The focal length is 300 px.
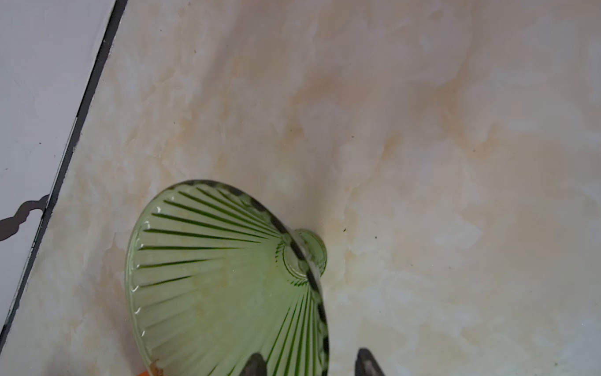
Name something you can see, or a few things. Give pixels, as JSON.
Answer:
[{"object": "green ribbed glass dripper", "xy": [218, 284]}]

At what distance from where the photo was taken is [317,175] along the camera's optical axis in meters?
0.172

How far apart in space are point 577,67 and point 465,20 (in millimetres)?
47

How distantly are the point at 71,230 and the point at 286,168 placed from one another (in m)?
0.262

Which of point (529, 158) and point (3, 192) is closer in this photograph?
point (529, 158)

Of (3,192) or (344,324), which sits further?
(3,192)

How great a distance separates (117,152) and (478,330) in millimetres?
285

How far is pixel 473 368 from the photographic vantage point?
14.1 centimetres

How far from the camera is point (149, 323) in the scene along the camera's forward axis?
129mm

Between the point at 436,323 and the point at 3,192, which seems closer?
the point at 436,323

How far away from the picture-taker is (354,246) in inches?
6.50

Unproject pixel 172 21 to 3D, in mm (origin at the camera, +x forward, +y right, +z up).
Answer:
(216, -90, 110)

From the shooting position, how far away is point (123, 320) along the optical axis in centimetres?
27.8

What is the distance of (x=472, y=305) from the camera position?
139 millimetres

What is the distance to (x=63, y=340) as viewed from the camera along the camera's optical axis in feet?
1.110

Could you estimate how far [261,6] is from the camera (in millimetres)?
180

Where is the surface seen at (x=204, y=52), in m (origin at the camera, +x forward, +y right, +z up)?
(0.204, -0.064, 0.085)

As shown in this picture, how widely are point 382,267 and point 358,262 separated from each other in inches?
0.53
